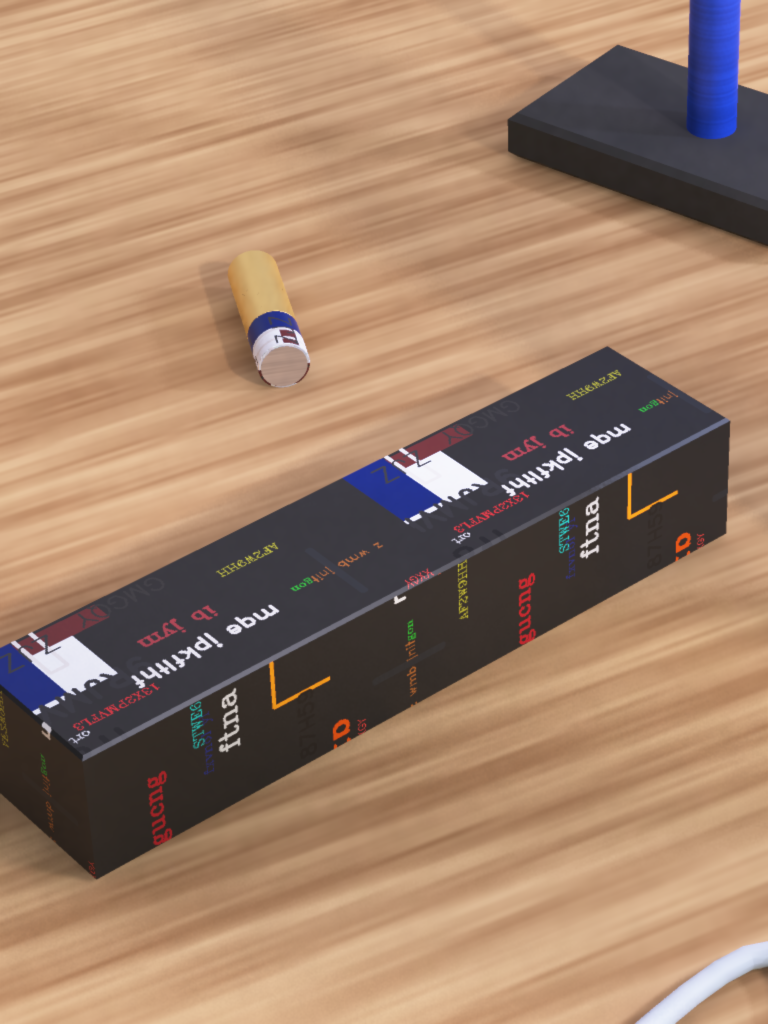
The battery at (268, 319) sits 87.3 centimetres from the camera.
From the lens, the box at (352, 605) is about 73.3 centimetres away.
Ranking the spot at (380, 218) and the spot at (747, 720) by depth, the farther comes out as the spot at (380, 218).
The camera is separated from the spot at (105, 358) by 88.6 centimetres.
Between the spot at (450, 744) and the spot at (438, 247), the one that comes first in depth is the spot at (450, 744).
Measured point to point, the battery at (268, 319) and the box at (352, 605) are 16.0 centimetres apart.
